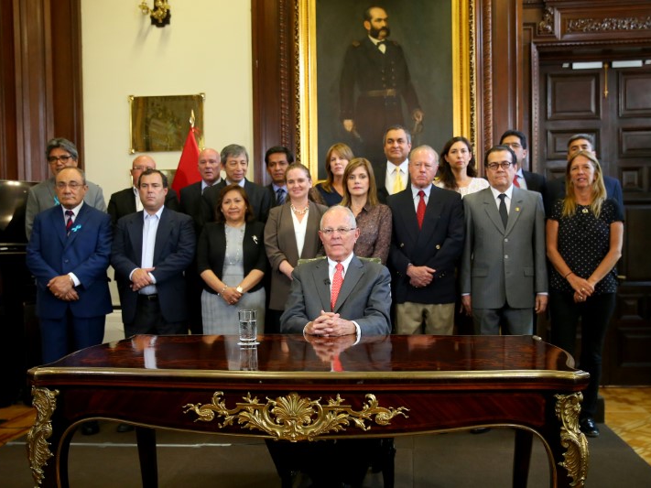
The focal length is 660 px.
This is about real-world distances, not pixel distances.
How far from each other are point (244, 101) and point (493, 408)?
4376mm

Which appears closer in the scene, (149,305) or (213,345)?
(213,345)

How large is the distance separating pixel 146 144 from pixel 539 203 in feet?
11.8

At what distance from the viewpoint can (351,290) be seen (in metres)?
3.10

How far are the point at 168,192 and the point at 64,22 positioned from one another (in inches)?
91.3

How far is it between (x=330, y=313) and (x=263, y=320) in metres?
1.50

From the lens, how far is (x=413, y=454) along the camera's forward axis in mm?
3751

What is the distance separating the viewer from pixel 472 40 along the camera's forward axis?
18.5ft

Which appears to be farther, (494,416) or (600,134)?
(600,134)

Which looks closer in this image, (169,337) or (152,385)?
(152,385)

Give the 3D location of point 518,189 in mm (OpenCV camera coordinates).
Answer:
(1227, -343, 4149)

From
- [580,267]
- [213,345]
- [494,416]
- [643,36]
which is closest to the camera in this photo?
[494,416]

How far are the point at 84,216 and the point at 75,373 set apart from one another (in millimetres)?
2291

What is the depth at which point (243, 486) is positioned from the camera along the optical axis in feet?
10.9

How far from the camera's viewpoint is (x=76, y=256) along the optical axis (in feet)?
14.0

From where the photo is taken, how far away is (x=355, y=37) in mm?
5801

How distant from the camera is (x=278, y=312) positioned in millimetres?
4233

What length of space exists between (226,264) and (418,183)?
1.33 metres

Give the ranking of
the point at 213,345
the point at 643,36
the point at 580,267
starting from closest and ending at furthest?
the point at 213,345, the point at 580,267, the point at 643,36

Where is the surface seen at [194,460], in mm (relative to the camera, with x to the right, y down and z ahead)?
(-738, 1223, 3718)

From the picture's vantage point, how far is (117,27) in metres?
6.06

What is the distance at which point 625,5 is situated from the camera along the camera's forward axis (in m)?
5.54

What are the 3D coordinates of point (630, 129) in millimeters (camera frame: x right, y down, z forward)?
(2741, -1029, 5856)
